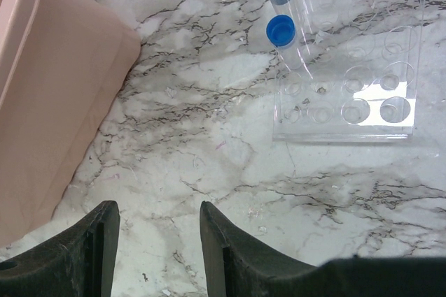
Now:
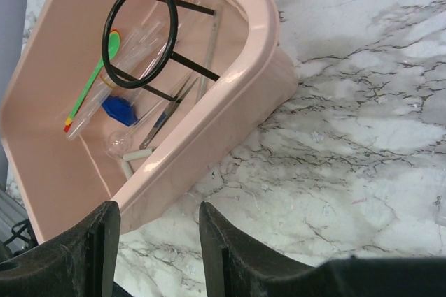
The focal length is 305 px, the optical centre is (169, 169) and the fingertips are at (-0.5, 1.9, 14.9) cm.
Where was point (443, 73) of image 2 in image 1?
[254, 3]
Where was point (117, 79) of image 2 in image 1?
out of view
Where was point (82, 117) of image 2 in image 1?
out of view
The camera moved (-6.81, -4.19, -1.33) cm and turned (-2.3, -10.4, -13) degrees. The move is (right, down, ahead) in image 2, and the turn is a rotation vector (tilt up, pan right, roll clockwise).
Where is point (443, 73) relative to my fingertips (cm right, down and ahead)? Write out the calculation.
Match in image 1: (254, 3)
Lens distortion: small
With the camera's turn undone = (254, 3) rotated by (2.3, 10.4, 13) degrees = (362, 5)
Parallax in x = 362 - 443 = -81 px
Pixels from centre = 362 - 169 = 193 px
Depth = (focal length * move right - pixels from centre * move ahead) / parallax = (305 * (-6.81) - 193 * (-1.33)) / (-81) = (-2077.05 - (-256.69)) / (-81) = -1820.36 / (-81) = 22.5 cm
Right of the camera ≈ 20.6 cm
Down from the camera ≈ -7.2 cm
Offset = (right, down, depth) - fingertips = (20.6, -7.2, 22.5) - (-0.5, 1.9, 14.9) = (21.1, -9.1, 7.6) cm
If I closed now, would that point be between the fingertips? no
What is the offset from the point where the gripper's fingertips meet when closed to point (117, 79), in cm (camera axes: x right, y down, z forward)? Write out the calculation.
Match in image 1: out of view, so can't triangulate
Depth by eye ≈ 25.2 cm
Right of the camera = (x - centre x) * depth / focal length = (117 - 169) * 25.2 / 305 = -4.3 cm
Down from the camera = (y - centre y) * depth / focal length = (79 - 169) * 25.2 / 305 = -7.4 cm
Offset = (right, down, depth) - fingertips = (-4.3, -7.4, 25.2) - (-0.5, 1.9, 14.9) = (-3.8, -9.3, 10.3) cm
If I closed now, would that point be between the fingertips? no
